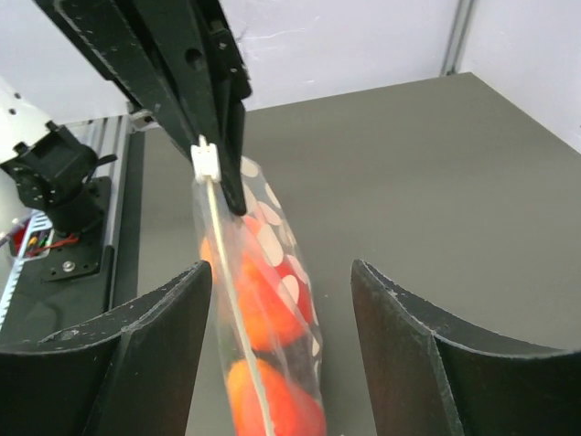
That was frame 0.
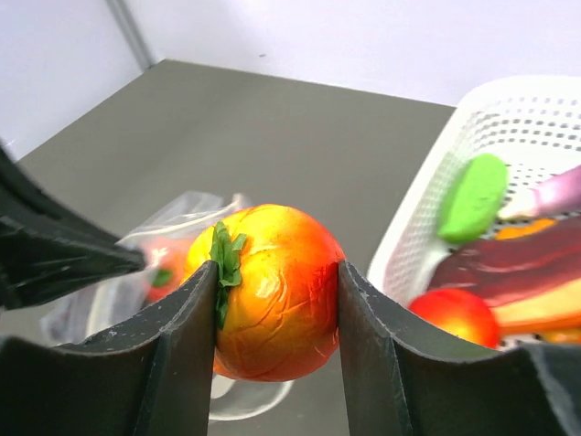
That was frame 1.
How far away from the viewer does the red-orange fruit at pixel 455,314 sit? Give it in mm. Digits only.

231

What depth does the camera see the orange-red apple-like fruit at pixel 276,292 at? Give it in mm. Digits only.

123

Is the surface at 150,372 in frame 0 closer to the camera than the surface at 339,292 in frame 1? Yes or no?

Yes.

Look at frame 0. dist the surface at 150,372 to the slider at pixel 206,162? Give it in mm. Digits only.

90

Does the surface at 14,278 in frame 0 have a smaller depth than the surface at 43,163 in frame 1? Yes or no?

Yes.

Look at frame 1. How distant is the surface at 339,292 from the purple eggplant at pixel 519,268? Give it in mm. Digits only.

213

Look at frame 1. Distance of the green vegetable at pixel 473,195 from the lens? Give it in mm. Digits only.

336

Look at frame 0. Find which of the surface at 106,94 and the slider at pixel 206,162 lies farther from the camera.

surface at 106,94

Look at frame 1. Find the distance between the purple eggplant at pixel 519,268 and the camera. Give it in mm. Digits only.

271

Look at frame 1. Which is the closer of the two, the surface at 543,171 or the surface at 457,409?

surface at 457,409

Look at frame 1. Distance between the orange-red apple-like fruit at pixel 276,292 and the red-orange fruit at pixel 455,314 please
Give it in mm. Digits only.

160

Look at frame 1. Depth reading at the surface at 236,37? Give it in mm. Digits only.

644

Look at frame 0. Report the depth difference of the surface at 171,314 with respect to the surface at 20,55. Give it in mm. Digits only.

-532

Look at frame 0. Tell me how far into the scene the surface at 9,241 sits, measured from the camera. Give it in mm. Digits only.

513

